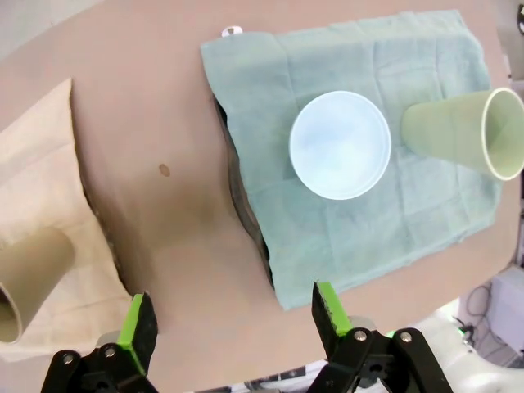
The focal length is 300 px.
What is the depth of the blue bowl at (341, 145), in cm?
31.7
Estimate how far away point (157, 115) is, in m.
0.325
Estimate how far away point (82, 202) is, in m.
0.315
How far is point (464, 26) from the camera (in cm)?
32.5
